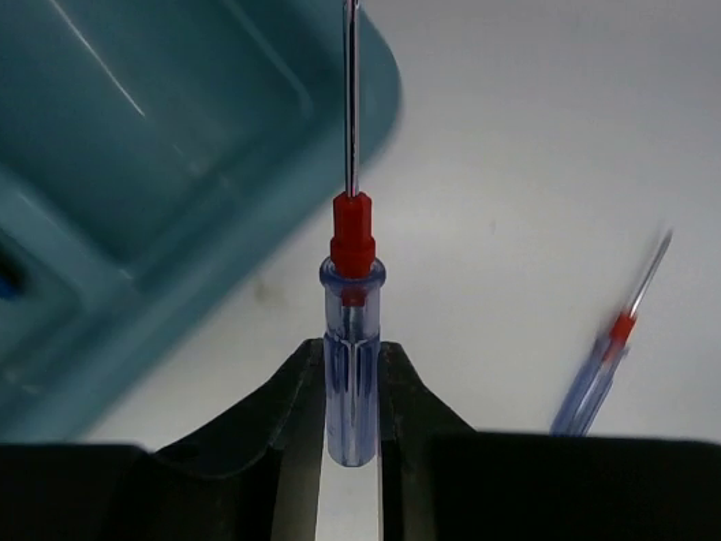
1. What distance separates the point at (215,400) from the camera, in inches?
11.1 inches
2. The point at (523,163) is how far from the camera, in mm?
316 millimeters
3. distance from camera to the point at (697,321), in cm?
38.5 centimeters
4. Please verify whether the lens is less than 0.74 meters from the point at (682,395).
Yes
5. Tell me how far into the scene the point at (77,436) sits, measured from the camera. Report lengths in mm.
177 millimeters
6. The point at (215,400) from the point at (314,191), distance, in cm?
14.8 centimeters
